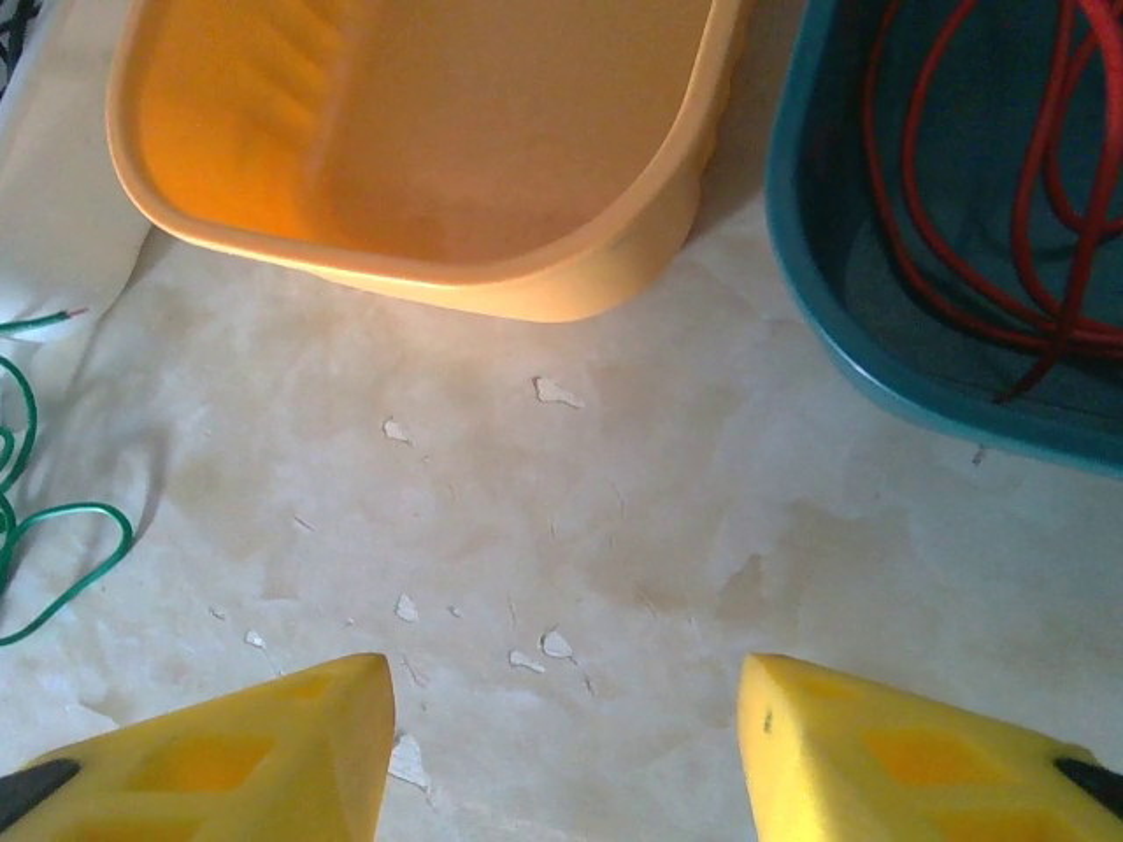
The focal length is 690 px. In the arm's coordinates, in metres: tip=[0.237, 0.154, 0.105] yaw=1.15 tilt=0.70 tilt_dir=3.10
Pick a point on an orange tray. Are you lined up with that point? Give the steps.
Orange tray: pixel (439, 158)
Going straight down, the gripper lands at: (673, 627)
Offset right in the image ≈ -0.070 m
Offset up in the image ≈ 0.147 m
Image right, in the arm's axes = (cos(yaw), sin(yaw)) = (cos(1.15), sin(1.15)) = (0.408, 0.913)
Image up, in the arm's axes = (-sin(yaw), cos(yaw)) = (-0.913, 0.408)
Move = offset right · image right + offset up · image up = -0.070 · (0.408, 0.913) + 0.147 · (-0.913, 0.408) = (-0.163, -0.004) m
Target = tip + move = (0.237, 0.154) + (-0.163, -0.004) = (0.074, 0.150) m
Distance to move = √((-0.163)² + (-0.004)²) = 0.163 m
Lined up (within 0.02 m)? 0.163 ≥ 0.02, so no
